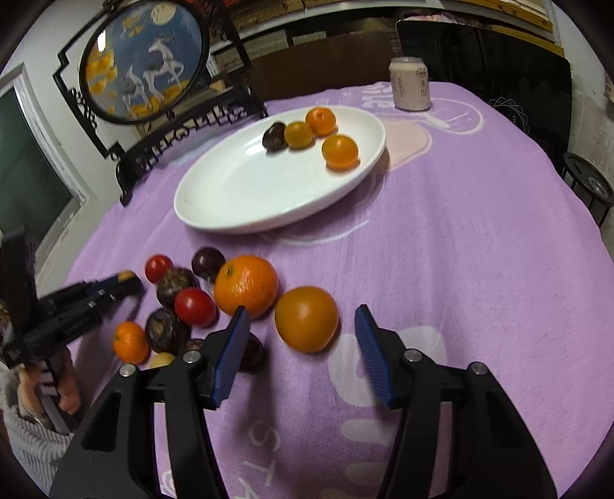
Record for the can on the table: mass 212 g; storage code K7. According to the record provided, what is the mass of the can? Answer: 212 g
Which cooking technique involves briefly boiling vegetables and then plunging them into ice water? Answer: Blanching
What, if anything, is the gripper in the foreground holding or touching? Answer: The foreground gripper does not appear to be holding anything; its open jaws are on either side of a round orange fruit.
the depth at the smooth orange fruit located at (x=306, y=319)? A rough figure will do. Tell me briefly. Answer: The distance from the camera to the smooth orange fruit located at (x=306, y=319) is 5 in.
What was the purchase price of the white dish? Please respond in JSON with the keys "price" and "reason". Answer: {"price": null, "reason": "The price cannot be determined from the photo."}
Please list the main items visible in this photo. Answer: Assorted fruits, white dish, can, purple tablecloth, framed round picture, black grippers
